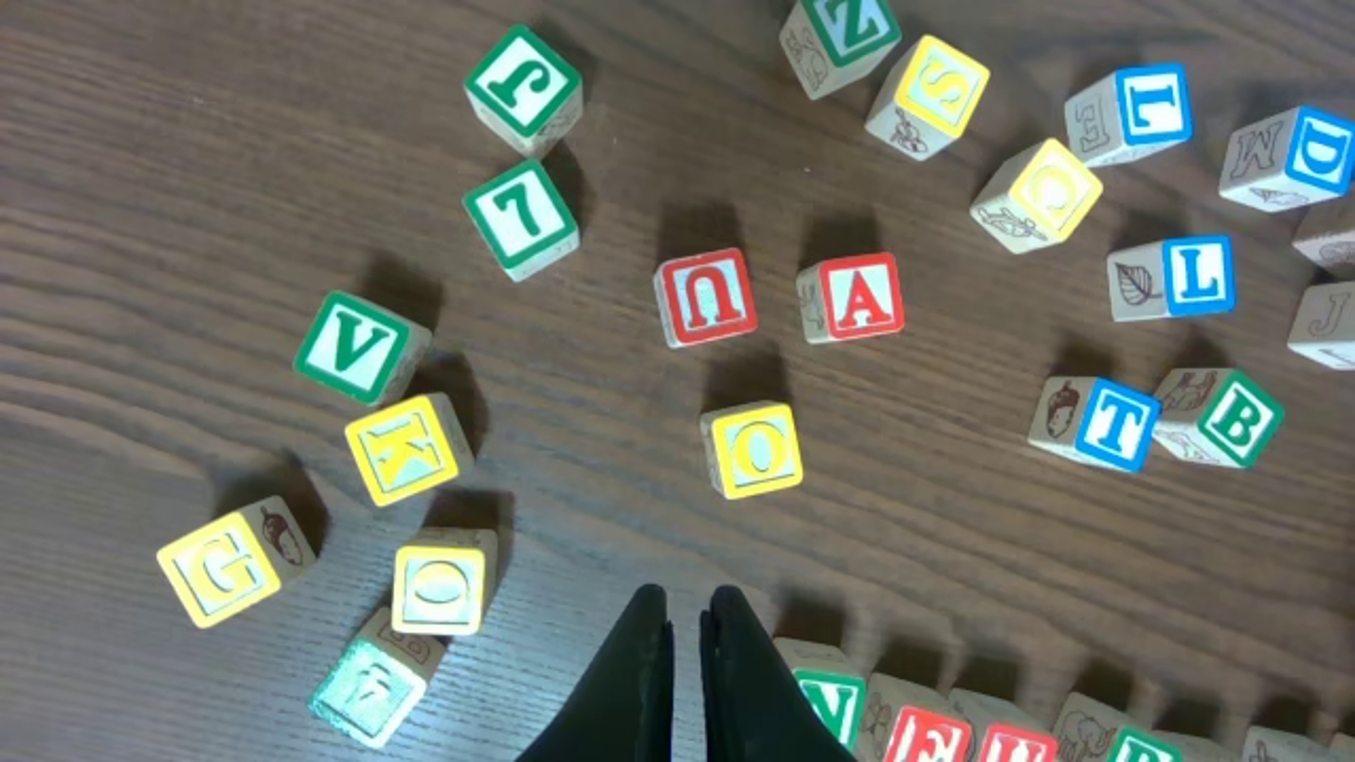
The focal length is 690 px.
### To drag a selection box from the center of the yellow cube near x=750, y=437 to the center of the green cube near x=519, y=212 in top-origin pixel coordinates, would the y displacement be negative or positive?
negative

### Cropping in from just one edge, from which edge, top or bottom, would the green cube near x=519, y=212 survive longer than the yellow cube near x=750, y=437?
bottom

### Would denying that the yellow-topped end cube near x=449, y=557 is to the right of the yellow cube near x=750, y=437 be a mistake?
no

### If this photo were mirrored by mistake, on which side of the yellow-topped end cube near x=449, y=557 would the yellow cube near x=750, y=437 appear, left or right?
left

